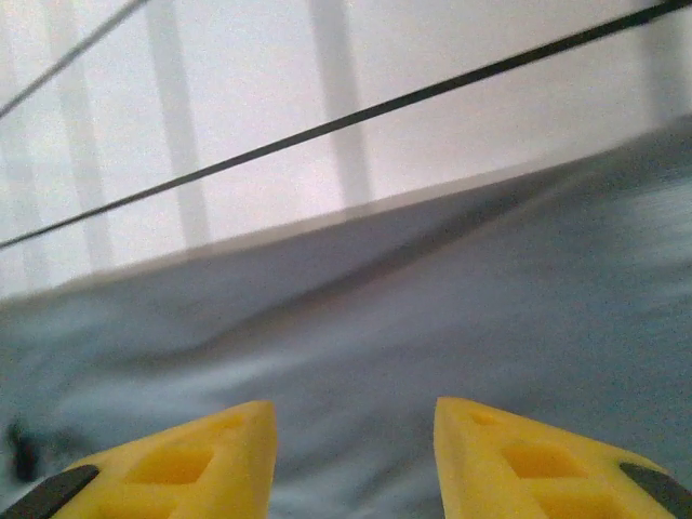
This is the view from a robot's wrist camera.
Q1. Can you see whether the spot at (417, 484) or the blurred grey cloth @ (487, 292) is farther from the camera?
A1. spot at (417, 484)

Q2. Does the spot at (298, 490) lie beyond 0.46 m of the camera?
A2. no

